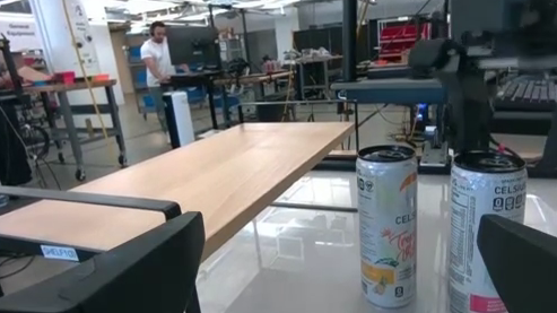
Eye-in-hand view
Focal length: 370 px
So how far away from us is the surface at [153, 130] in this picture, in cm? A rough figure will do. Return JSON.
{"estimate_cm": 437}

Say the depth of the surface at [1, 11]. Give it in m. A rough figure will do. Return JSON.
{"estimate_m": 4.15}

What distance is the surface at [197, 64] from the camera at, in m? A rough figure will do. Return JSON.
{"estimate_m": 3.78}

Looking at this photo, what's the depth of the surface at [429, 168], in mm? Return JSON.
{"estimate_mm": 715}

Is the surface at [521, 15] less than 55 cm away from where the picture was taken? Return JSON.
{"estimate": true}

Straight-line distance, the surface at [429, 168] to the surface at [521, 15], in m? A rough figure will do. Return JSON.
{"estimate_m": 0.52}

